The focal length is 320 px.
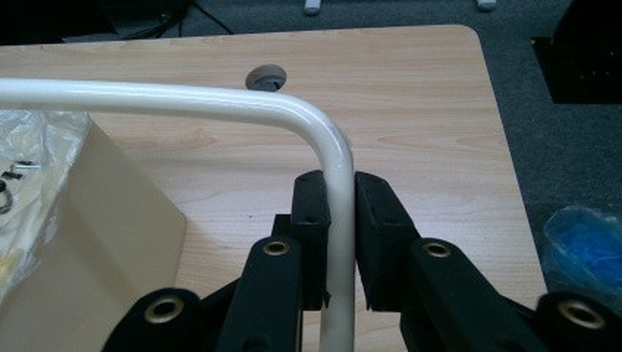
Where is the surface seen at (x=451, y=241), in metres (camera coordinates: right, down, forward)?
(0.117, 0.055, 0.265)

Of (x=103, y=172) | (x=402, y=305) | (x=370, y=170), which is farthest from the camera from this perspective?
(x=370, y=170)

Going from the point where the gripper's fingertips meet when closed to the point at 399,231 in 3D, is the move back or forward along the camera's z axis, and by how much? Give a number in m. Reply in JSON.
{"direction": "back", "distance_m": 0.039}

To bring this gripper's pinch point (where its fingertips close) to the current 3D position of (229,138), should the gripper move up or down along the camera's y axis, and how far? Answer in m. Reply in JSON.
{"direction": "up", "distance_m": 0.047}

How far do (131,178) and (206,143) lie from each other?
0.426 feet

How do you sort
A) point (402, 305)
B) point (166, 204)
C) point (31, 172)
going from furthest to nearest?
point (166, 204) > point (31, 172) > point (402, 305)

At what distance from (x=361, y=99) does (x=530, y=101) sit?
1057mm

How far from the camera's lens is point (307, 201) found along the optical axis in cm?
8.5

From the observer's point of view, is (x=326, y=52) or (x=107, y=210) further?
(x=326, y=52)

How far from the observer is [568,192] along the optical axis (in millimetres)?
939

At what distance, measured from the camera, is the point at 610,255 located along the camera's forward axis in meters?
0.686

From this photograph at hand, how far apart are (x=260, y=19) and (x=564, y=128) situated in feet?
4.240

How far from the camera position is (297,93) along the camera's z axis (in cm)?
36.4

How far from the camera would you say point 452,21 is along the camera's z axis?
1.352 metres

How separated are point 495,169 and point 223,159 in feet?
0.861

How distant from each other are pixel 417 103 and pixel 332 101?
9.1cm

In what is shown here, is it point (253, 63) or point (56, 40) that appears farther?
point (56, 40)

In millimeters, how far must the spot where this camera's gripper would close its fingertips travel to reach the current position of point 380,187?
23

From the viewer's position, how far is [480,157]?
0.300 m

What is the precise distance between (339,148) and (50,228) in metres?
0.144

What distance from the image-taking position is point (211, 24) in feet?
4.926

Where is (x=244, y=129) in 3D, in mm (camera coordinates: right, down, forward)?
(-72, -50, 346)

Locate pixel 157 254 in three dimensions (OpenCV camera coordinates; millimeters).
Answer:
(-119, 62, 249)

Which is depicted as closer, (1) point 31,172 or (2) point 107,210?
(1) point 31,172

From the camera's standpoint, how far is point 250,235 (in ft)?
0.939

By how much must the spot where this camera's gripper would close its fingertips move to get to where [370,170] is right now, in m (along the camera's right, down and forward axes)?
(0.049, -0.011, 0.193)

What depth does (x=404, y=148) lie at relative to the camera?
1.027ft
